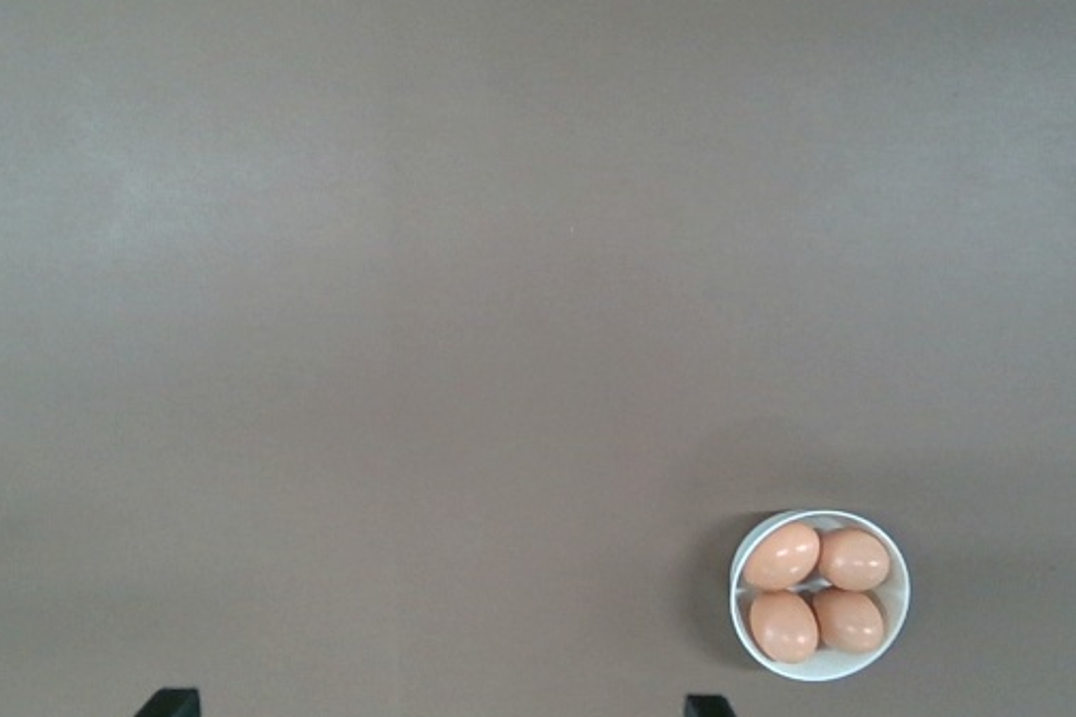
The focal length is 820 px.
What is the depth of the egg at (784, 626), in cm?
53.9
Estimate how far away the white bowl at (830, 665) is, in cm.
53.4
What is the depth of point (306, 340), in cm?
56.7
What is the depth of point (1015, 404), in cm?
56.5
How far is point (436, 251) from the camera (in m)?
0.56
